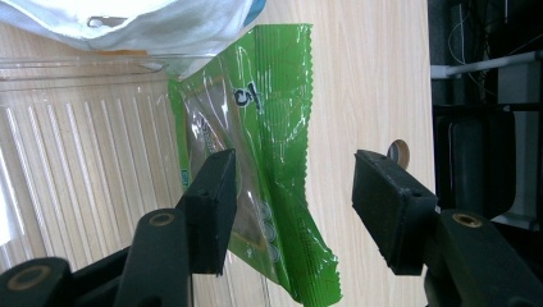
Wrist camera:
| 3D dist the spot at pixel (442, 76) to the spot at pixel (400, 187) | 63.0 inches |
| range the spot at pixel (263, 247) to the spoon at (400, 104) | can't see any spoon |
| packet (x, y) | (269, 115) |
